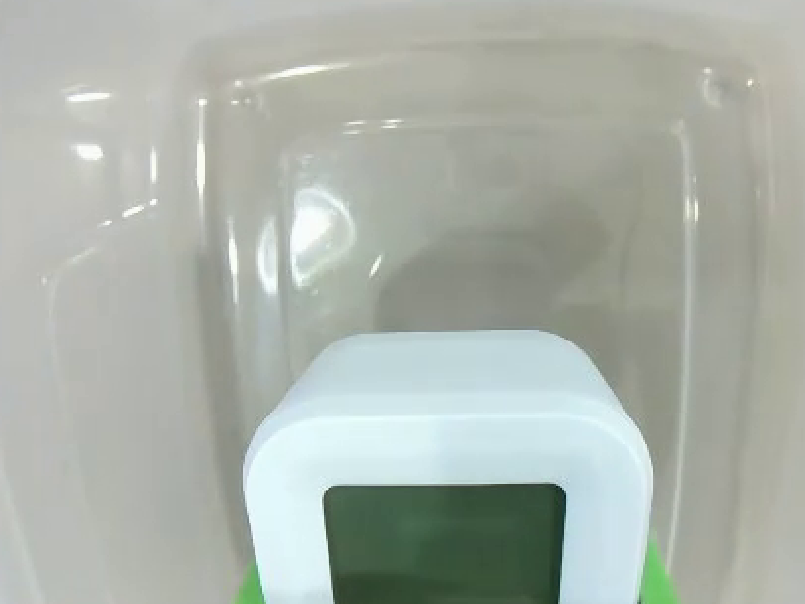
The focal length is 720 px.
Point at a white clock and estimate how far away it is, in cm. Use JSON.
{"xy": [450, 486], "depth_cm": 10.5}
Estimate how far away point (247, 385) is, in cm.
21.1
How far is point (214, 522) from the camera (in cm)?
22.7
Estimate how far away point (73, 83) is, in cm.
14.2
